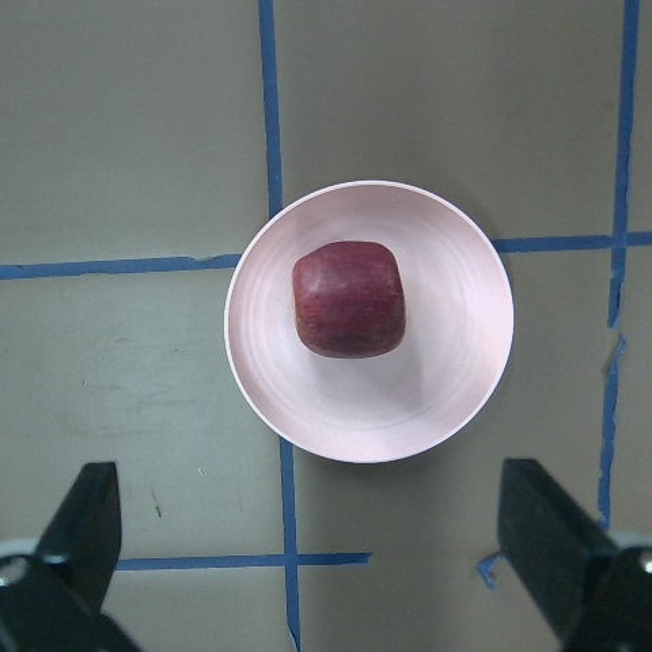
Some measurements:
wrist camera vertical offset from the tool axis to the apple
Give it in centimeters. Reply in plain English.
Moving 0.7 cm up aligns it.
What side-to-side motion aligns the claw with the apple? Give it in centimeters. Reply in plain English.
Roughly 3.4 cm right.
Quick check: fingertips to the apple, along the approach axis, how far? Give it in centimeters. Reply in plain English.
About 22.3 cm along the axis.
